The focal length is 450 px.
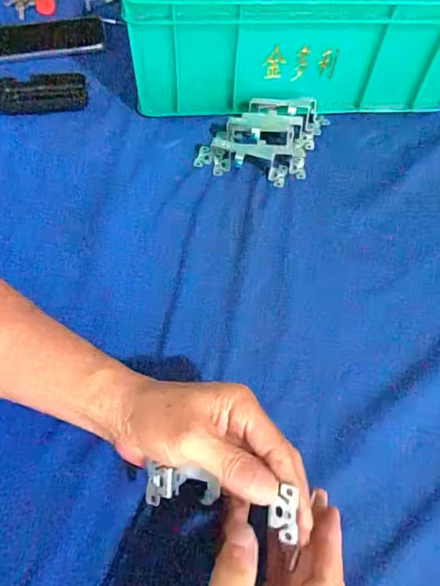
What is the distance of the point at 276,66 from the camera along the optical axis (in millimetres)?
503

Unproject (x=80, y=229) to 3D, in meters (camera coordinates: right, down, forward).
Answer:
(-0.171, -0.081, 0.552)

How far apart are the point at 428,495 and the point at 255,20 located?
46.2cm

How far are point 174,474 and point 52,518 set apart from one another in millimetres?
116

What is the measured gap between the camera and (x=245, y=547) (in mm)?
278

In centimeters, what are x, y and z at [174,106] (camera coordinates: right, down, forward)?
(-5.5, -22.9, 53.5)

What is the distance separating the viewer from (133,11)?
0.43 metres

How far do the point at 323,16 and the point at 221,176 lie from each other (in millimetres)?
195

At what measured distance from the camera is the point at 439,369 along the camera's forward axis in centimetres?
42.0

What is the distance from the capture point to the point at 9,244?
0.54 meters

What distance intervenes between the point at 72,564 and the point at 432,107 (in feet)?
2.01

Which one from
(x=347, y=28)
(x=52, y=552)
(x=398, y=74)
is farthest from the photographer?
(x=398, y=74)

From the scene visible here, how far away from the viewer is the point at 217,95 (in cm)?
53.0

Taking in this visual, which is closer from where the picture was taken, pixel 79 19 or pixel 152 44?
pixel 152 44

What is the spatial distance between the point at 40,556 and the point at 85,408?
0.12 m

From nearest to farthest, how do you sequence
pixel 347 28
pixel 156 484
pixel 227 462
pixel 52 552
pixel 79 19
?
pixel 227 462 → pixel 156 484 → pixel 52 552 → pixel 347 28 → pixel 79 19

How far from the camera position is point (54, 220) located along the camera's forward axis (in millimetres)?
556

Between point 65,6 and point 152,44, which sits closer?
point 152,44

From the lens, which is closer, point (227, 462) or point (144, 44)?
point (227, 462)

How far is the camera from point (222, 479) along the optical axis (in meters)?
0.28

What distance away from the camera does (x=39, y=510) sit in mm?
361

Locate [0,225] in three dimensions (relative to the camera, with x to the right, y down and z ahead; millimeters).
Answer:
(-268, -86, 548)

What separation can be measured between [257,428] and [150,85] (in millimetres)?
402
